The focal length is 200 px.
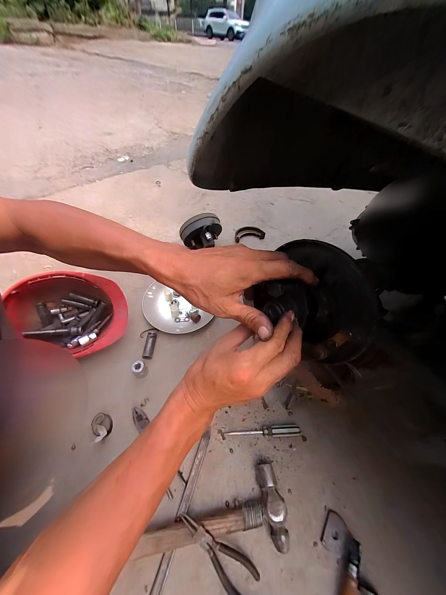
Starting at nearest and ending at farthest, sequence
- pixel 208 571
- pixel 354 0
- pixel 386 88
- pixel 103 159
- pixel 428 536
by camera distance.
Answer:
pixel 354 0 < pixel 386 88 < pixel 208 571 < pixel 428 536 < pixel 103 159

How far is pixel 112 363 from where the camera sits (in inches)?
22.43

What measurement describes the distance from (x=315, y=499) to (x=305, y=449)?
3.36 inches

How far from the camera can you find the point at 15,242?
26.8 cm

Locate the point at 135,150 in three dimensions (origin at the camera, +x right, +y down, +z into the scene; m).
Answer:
(-0.649, -1.083, 1.485)

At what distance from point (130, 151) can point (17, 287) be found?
1451 millimetres

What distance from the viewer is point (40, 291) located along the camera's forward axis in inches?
20.95

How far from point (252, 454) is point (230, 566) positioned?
17.1cm

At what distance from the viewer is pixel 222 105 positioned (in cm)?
18.7

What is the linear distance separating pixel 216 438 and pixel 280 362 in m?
0.384

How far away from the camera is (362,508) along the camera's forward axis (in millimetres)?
427

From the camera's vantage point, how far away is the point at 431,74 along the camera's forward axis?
0.148 metres

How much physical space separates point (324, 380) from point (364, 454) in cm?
31.4

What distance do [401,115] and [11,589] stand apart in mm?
509

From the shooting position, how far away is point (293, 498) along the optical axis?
430mm

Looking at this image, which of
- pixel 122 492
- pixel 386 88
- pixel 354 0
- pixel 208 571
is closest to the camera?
pixel 354 0

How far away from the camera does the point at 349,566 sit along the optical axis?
1.190 feet

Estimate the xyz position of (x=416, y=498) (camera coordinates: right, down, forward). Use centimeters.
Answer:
(41.5, 43.2, 43.2)

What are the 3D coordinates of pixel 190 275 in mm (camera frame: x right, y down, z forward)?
(-37, -25, 226)

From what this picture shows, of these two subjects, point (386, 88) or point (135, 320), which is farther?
point (135, 320)

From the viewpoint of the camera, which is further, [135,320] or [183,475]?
[135,320]

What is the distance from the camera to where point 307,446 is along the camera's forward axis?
1.584ft
